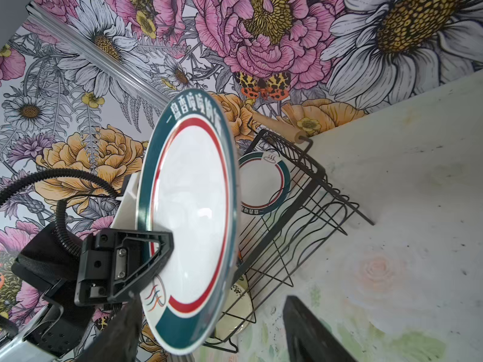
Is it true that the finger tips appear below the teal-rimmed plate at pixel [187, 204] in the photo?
Yes.
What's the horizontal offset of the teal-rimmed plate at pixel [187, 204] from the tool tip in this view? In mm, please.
20 millimeters left.
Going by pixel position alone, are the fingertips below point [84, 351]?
No.
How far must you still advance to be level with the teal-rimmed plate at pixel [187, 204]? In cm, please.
Roughly 8.7 centimeters.
